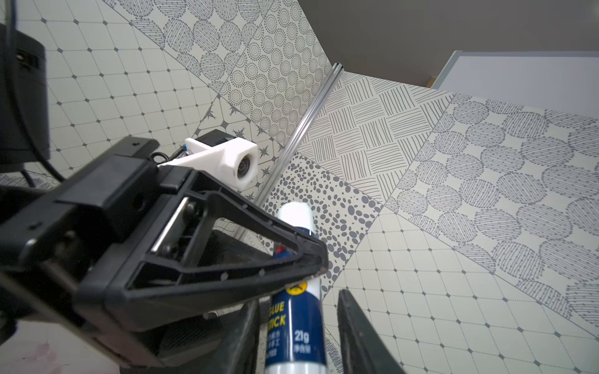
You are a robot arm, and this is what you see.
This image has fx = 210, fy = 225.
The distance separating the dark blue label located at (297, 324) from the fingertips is 1.3 centimeters.
